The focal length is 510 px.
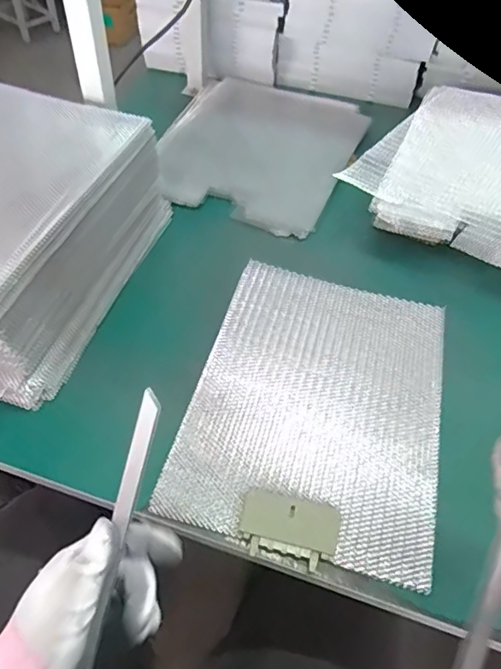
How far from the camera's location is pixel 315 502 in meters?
0.471

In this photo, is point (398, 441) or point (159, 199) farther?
point (159, 199)

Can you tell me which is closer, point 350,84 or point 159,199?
point 159,199

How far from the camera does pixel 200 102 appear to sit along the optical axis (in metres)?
0.888

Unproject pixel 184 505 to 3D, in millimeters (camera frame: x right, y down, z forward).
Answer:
(-60, 154, 464)

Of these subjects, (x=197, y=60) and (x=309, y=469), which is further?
(x=197, y=60)

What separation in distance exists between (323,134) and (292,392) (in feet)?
1.588

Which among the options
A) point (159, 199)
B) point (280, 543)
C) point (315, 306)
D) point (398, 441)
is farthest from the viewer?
point (159, 199)

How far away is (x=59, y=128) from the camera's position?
1.854ft

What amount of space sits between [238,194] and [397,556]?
0.501 m

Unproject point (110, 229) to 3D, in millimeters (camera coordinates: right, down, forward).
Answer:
(-159, -119, 587)

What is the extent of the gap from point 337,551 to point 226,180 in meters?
0.518

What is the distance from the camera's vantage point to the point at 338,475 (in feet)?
1.597

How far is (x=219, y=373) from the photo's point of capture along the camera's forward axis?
1.774 ft

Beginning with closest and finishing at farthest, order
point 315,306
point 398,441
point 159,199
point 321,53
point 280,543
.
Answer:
point 280,543 → point 398,441 → point 315,306 → point 159,199 → point 321,53

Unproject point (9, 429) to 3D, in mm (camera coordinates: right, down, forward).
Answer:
(-289, 114, 617)

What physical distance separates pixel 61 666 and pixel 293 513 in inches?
8.61

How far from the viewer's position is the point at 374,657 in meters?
0.572

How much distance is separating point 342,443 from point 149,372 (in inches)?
11.27

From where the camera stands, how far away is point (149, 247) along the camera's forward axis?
2.244 ft

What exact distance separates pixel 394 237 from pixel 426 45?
1.257 ft

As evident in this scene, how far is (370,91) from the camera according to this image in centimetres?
92.8

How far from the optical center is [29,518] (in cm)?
63.0
